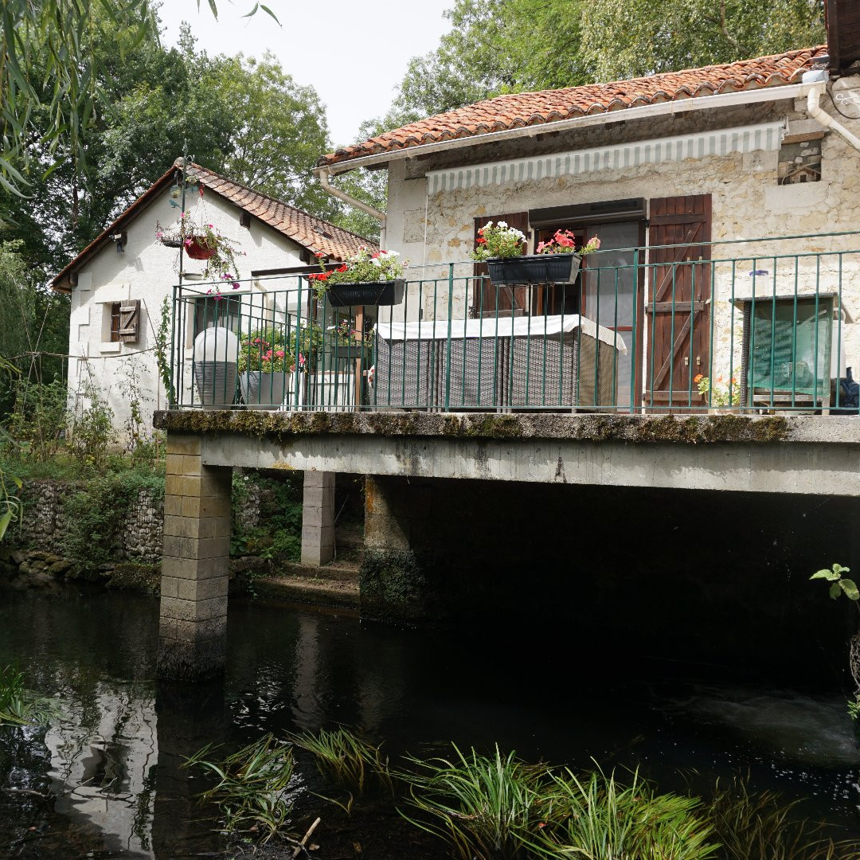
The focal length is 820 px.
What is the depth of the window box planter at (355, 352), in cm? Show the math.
Edges: (332, 352), (371, 352)
Physical span ~ 34.3 cm
Span in pixels = 371 - 332 = 39 px
Distance from the camera = focal length * physical span / span in pixels = 820 * 34.3 / 39 = 721.2 cm
